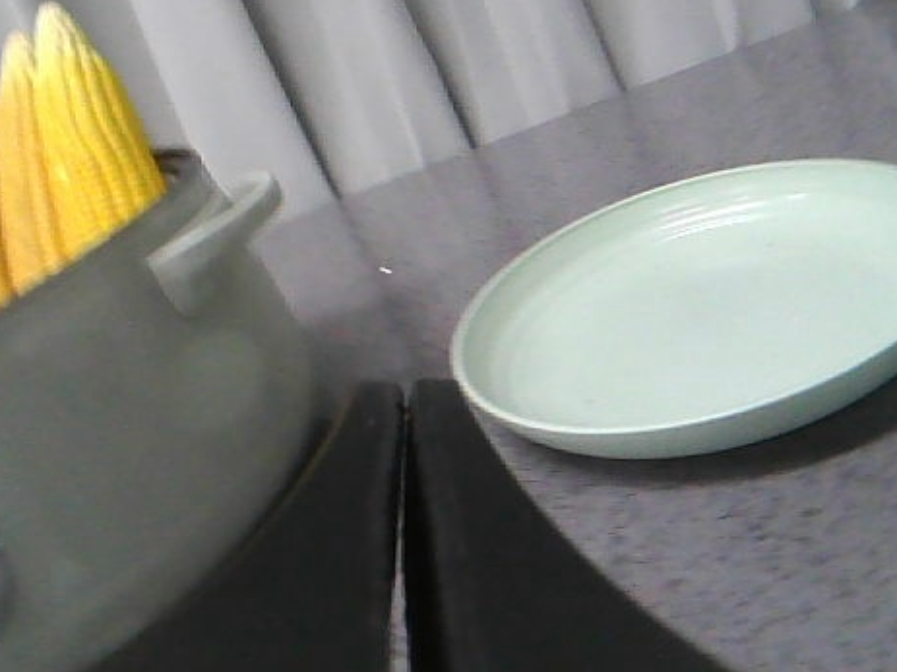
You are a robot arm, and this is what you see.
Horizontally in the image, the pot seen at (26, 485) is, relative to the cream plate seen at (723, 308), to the left.
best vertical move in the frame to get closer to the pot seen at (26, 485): down
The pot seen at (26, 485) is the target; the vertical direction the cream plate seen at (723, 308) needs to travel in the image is down.
